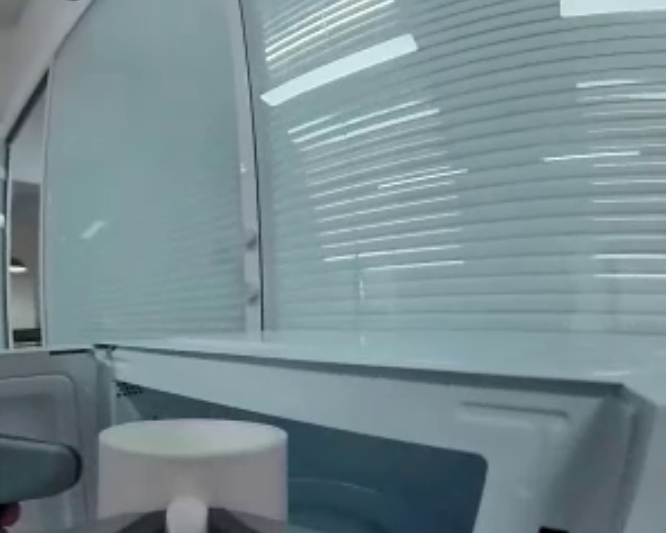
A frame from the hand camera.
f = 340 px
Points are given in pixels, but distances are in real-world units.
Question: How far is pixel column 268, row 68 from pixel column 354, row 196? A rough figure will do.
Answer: 0.32 m

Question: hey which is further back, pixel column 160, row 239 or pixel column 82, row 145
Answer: pixel column 82, row 145

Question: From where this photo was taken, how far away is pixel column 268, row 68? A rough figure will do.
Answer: 0.64 m

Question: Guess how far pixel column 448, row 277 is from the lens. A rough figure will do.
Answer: 0.48 m

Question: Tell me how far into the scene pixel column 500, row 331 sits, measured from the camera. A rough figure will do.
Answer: 0.44 m

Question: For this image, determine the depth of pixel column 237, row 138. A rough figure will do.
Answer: 0.64 m

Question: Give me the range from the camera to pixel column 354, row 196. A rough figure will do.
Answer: 0.55 m

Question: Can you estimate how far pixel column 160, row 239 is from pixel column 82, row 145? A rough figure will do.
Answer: 0.66 m

